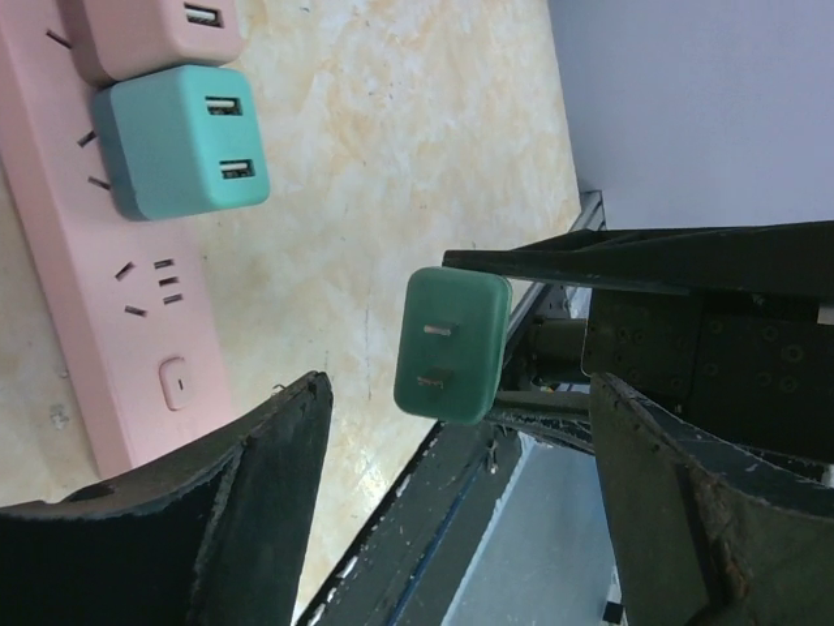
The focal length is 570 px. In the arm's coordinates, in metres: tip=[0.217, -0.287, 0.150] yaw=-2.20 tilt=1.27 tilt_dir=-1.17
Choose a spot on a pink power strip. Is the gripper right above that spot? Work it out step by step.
Pink power strip: pixel (121, 274)
Where the gripper would land: (200, 379)
Error right in the picture ~ -0.033 m
Error up in the picture ~ 0.034 m
Picture right, in the arm's axes = (cos(yaw), sin(yaw)) = (cos(-2.20), sin(-2.20)) = (-0.589, -0.808)
Picture up, in the arm's axes = (-sin(yaw), cos(yaw)) = (0.808, -0.589)
Move = error right * picture right + error up * picture up = -0.033 * (-0.589, -0.808) + 0.034 * (0.808, -0.589) = (0.047, 0.007) m
Target = tip + move = (0.217, -0.287) + (0.047, 0.007) = (0.264, -0.280) m
Distance to move = sqrt(0.047**2 + 0.007**2) = 0.048 m
Lined up (within 0.02 m)? 0.048 >= 0.02, so no
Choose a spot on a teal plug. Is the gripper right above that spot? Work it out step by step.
Teal plug: pixel (175, 120)
Where the gripper would land: (200, 379)
Error right in the picture ~ -0.041 m
Error up in the picture ~ 0.073 m
Picture right, in the arm's axes = (cos(yaw), sin(yaw)) = (cos(-2.20), sin(-2.20)) = (-0.589, -0.808)
Picture up, in the arm's axes = (-sin(yaw), cos(yaw)) = (0.808, -0.589)
Move = error right * picture right + error up * picture up = -0.041 * (-0.589, -0.808) + 0.073 * (0.808, -0.589) = (0.083, -0.010) m
Target = tip + move = (0.217, -0.287) + (0.083, -0.010) = (0.300, -0.297) m
Distance to move = sqrt(0.083**2 + (-0.010)**2) = 0.084 m
Lined up (within 0.02 m)? 0.084 >= 0.02, so no
